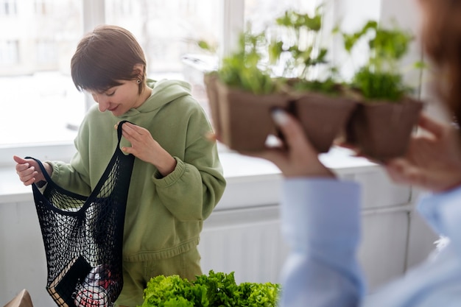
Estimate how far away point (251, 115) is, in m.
0.668
